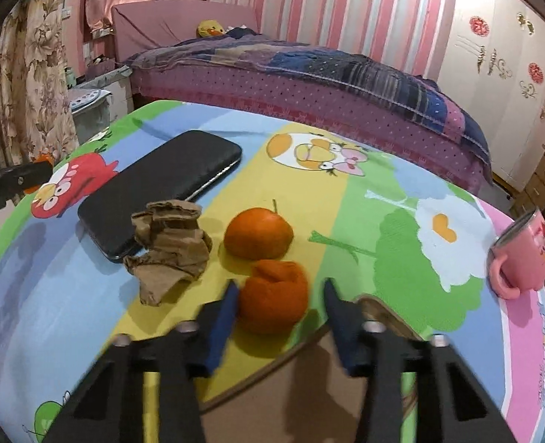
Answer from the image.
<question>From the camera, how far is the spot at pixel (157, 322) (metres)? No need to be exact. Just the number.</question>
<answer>0.11</answer>
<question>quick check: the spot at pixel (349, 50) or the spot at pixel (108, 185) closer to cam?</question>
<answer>spot at pixel (108, 185)</answer>
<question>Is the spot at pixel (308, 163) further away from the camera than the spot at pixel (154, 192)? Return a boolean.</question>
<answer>true</answer>
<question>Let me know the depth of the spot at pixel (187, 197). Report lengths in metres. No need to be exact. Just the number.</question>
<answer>0.17</answer>
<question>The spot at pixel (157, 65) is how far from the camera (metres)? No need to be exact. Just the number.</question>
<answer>0.99</answer>
